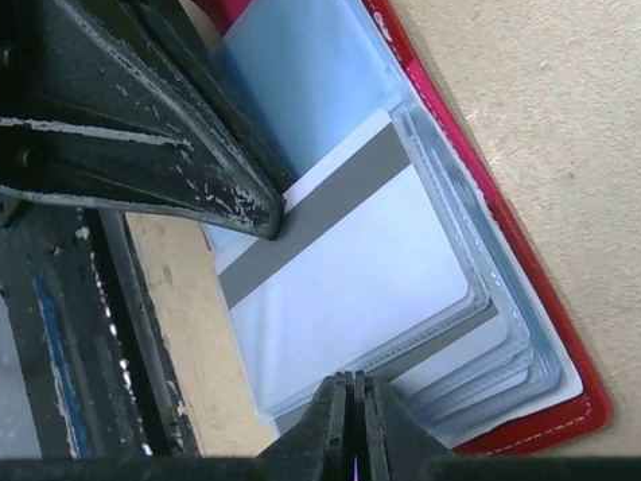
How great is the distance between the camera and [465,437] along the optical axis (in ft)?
0.472

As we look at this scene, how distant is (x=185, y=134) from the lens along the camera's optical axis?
162 mm

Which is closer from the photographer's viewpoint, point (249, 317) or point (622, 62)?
point (622, 62)

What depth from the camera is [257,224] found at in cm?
17.2

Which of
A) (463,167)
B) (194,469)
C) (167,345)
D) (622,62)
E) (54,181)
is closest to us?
(194,469)

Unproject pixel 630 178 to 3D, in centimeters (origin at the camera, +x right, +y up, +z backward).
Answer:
(6.7, 1.3, -12.1)

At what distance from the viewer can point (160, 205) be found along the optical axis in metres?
0.173

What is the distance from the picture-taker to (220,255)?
19.7cm

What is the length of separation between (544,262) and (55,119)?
0.434 ft

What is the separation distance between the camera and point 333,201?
164 mm

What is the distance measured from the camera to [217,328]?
0.753 feet

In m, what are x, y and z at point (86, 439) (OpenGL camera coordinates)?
(-0.120, -0.102, -0.305)

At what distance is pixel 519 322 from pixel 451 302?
1.7 cm

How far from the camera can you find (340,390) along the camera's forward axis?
0.404ft

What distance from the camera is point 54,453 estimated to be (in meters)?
0.327

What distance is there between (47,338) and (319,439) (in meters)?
0.275

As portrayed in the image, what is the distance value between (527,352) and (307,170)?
84 millimetres

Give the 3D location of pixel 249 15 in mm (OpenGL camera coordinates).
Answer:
(-22, 71, -189)

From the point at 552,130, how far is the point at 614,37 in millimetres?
23

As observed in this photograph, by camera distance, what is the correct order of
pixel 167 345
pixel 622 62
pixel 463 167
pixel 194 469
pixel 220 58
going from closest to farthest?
pixel 194 469 < pixel 622 62 < pixel 463 167 < pixel 220 58 < pixel 167 345

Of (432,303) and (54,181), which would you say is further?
(54,181)

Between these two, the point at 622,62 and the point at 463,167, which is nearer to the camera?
the point at 622,62

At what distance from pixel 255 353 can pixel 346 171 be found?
0.066m
